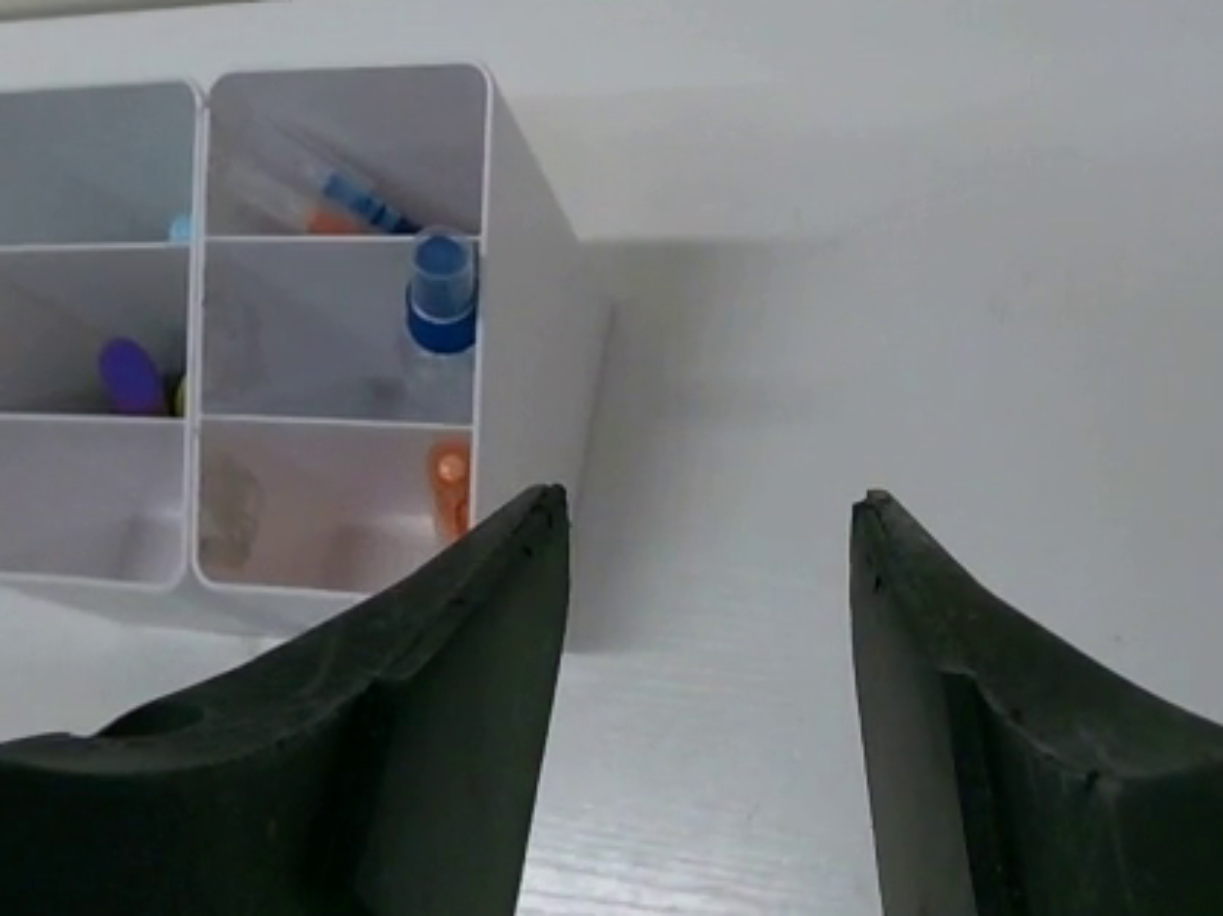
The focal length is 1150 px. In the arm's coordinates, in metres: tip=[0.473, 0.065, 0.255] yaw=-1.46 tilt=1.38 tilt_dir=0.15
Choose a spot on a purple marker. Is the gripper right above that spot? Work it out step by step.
Purple marker: at (129, 374)
Spot straight below the gripper: (901, 790)
Gap right in the picture ≈ -0.223 m
Gap up in the picture ≈ 0.113 m
Picture right, in the arm's axes = (cos(yaw), sin(yaw)) = (cos(-1.46), sin(-1.46)) = (0.111, -0.994)
Picture up, in the arm's axes = (-sin(yaw), cos(yaw)) = (0.994, 0.111)
Move = gap right * picture right + gap up * picture up = -0.223 * (0.111, -0.994) + 0.113 * (0.994, 0.111) = (0.088, 0.234) m
Target = tip + move = (0.473, 0.065) + (0.088, 0.234) = (0.561, 0.299) m
Distance to move = sqrt(0.088^2 + 0.234^2) = 0.250 m
Lined up (within 0.02 m)? 0.250 >= 0.02, so no
